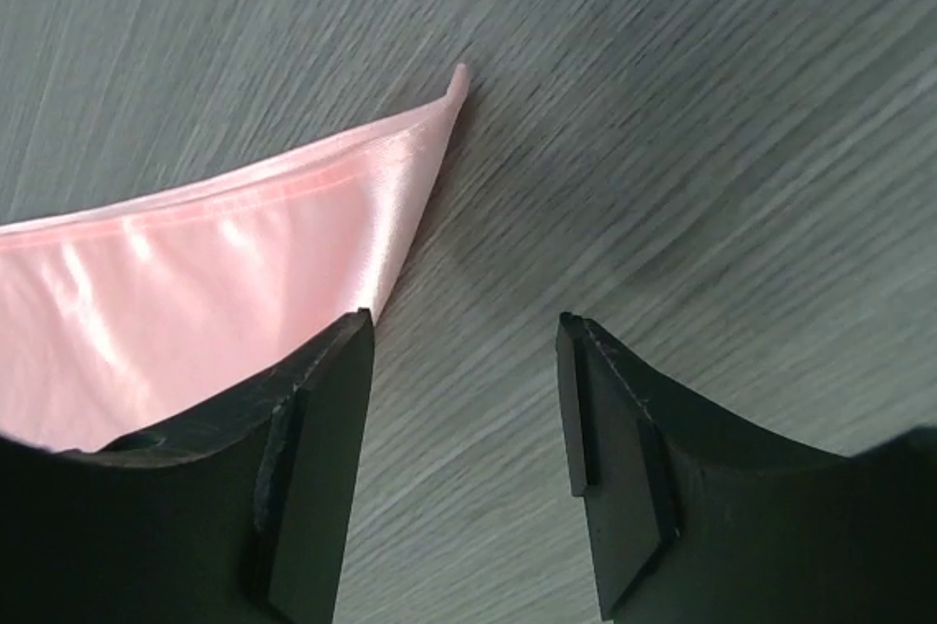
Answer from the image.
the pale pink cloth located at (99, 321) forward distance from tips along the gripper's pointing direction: 8 cm
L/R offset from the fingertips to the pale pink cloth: left: 17 cm
